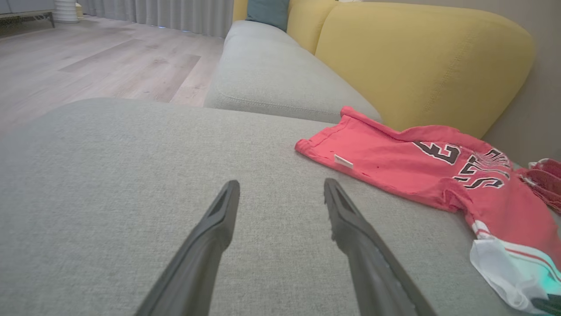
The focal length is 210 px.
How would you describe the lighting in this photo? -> Soft and even
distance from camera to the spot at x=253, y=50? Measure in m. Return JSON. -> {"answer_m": 0.939}
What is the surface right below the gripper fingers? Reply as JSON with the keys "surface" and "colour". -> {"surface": "sofa seat", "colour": "grey"}
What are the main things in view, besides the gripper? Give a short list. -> sofa, red garment, cushion, curtain, floor
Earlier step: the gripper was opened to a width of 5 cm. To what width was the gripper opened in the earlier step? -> 5 cm
